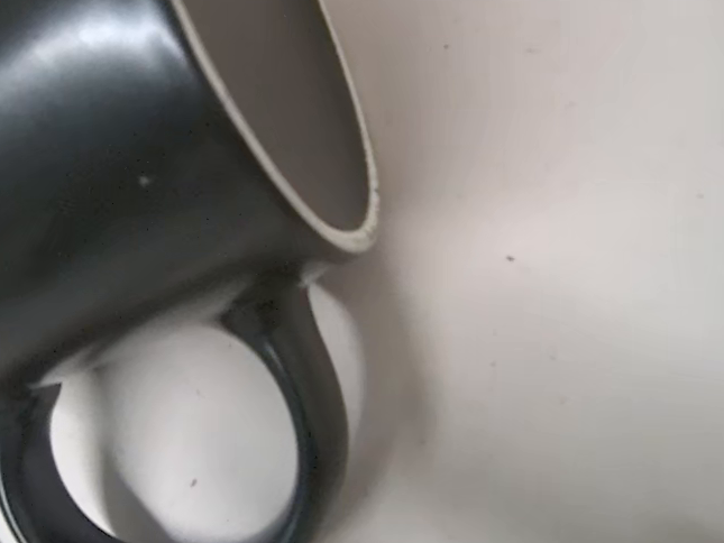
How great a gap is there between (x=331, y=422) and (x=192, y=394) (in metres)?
0.041

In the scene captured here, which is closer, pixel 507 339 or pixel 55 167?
pixel 55 167

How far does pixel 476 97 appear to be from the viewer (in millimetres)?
140

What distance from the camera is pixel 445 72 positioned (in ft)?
0.469

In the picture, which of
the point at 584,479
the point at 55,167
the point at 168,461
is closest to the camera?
the point at 55,167

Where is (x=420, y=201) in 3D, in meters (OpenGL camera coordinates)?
(0.009, 0.012, -0.140)

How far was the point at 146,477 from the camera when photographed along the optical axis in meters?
0.149

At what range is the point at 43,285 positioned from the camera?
0.094 m

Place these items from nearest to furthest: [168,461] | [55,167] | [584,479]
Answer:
[55,167], [584,479], [168,461]

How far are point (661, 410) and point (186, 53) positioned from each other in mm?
84

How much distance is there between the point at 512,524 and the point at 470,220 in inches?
1.77

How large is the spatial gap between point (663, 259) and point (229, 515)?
0.272ft

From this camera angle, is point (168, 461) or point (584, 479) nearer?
point (584, 479)

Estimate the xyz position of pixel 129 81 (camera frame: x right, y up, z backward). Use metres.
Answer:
(-0.026, 0.020, -0.080)

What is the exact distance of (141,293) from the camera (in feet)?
0.323

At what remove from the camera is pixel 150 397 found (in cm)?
15.2

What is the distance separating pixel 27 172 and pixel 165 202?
0.057ft

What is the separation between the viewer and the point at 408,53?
146 mm

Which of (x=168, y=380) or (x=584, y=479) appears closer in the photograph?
(x=584, y=479)

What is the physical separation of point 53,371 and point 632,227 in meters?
0.092

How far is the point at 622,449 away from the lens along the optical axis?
0.404 feet

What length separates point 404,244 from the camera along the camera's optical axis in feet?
0.458

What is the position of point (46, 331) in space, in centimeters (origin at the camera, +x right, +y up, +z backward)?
(-4.5, -0.8, -10.0)
